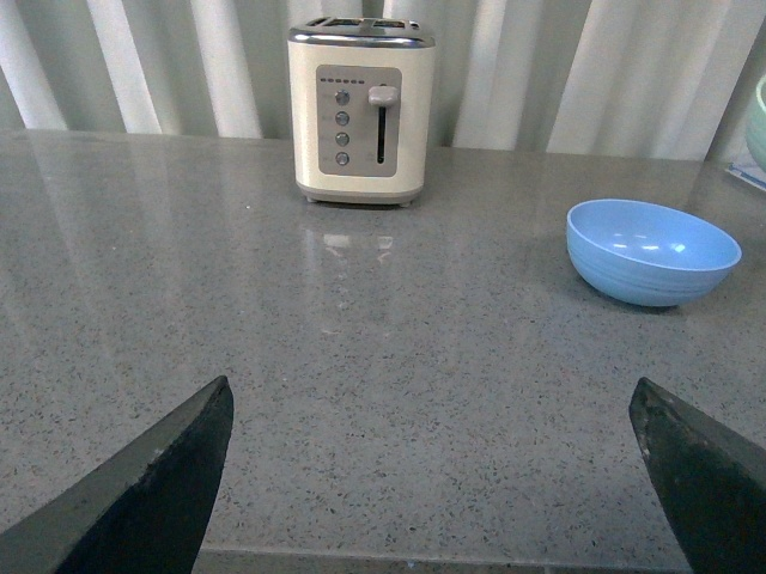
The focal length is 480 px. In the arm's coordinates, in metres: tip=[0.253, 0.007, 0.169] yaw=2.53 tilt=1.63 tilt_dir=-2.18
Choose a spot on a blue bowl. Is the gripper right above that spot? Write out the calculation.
Blue bowl: at (634, 263)
Where the gripper would land: below the picture
Error right in the picture ≈ 0.180 m
Error up in the picture ≈ 0.241 m
Picture right, in the arm's axes = (cos(yaw), sin(yaw)) = (cos(2.53), sin(2.53)) = (-0.819, 0.574)
Picture up, in the arm's axes = (-sin(yaw), cos(yaw)) = (-0.574, -0.819)
Move = error right × picture right + error up × picture up = 0.180 × (-0.819, 0.574) + 0.241 × (-0.574, -0.819) = (-0.286, -0.094) m
New position = tip + move = (0.253, 0.007) + (-0.286, -0.094) = (-0.033, -0.087) m
Length of the move = √((-0.286)² + (-0.094)²) = 0.301 m
Lined up (within 0.02 m)? 0.301 ≥ 0.02, so no
